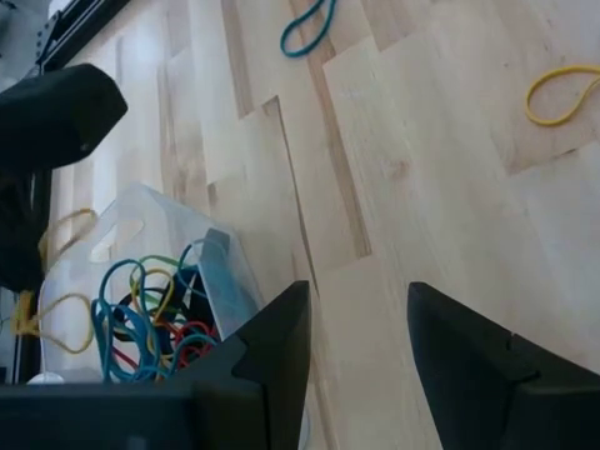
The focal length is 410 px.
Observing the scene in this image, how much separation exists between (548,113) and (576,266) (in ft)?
0.271

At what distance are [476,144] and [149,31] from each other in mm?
415

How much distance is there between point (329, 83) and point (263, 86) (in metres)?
0.068

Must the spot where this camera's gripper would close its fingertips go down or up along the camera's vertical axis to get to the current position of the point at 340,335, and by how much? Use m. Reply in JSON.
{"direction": "down", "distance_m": 0.048}

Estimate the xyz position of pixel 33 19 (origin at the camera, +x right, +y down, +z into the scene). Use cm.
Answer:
(-210.1, -162.2, 330.7)

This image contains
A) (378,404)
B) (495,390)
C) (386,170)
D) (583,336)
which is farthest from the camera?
(386,170)

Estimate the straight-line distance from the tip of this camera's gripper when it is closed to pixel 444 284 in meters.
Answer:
0.126

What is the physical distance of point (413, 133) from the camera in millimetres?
250

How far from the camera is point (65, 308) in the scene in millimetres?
447

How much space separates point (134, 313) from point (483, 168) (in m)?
0.238

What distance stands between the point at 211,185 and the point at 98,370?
0.208 metres

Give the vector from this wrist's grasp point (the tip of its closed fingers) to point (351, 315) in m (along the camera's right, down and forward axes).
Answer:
(0.015, 0.035, 0.138)

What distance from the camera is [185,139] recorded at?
0.390 m

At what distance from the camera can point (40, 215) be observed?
51.5 cm

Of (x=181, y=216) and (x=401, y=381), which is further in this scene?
(x=181, y=216)

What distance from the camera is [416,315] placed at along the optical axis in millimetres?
95

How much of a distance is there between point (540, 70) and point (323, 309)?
187 millimetres

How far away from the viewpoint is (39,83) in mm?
174

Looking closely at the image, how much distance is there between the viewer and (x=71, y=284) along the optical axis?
451 millimetres

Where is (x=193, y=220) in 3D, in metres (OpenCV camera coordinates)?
(-0.092, -0.004, 0.355)

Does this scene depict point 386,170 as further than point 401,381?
Yes

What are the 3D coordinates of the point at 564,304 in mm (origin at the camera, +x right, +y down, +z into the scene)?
(125, 37, 182)

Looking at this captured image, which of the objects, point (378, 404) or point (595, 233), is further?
point (378, 404)

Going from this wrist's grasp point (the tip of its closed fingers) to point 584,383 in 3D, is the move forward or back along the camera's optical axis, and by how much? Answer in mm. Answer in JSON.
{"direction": "back", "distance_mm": 54}

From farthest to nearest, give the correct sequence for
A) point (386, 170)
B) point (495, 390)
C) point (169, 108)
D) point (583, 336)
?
point (169, 108) → point (386, 170) → point (583, 336) → point (495, 390)

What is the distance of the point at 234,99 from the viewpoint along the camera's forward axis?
0.361 m

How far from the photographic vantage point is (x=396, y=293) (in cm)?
23.2
